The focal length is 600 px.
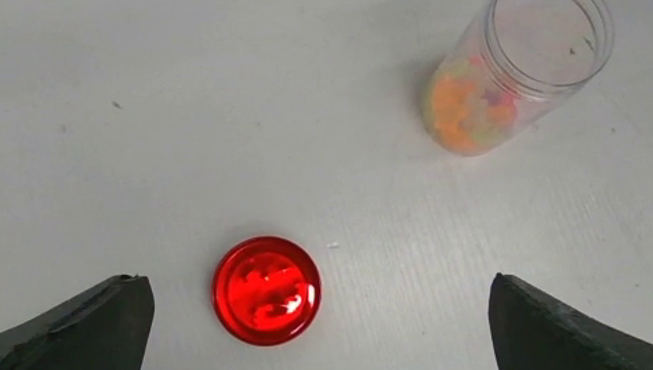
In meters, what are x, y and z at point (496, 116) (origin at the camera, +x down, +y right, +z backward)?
(-0.037, 0.093, -0.331)

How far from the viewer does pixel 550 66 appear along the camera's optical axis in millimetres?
289

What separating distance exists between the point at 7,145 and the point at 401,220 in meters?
0.249

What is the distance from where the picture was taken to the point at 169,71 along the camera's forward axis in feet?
1.274

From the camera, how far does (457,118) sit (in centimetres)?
35.8

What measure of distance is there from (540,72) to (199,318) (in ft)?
0.766

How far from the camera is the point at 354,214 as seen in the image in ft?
1.247

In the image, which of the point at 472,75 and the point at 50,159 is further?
the point at 50,159

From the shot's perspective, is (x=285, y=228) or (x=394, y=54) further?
(x=394, y=54)

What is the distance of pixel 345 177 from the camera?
0.385 m

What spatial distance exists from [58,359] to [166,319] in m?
0.268

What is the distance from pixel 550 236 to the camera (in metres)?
0.390

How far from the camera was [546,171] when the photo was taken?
0.399 m

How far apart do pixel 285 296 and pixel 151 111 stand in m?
0.144

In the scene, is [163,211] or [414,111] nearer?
[163,211]

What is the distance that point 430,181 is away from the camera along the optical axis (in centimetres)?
39.0

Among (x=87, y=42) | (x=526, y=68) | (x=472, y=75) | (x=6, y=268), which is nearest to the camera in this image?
(x=526, y=68)

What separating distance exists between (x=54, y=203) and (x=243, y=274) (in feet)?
0.408

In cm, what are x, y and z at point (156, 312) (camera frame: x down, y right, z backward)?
(7.7, -10.2, -35.6)

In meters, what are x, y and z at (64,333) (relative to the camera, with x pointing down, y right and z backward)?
(0.025, -0.045, -0.100)

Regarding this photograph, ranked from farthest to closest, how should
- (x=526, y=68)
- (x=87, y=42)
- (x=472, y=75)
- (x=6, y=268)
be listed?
1. (x=87, y=42)
2. (x=6, y=268)
3. (x=472, y=75)
4. (x=526, y=68)

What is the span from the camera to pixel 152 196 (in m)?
0.370

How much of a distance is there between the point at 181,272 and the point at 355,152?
133mm
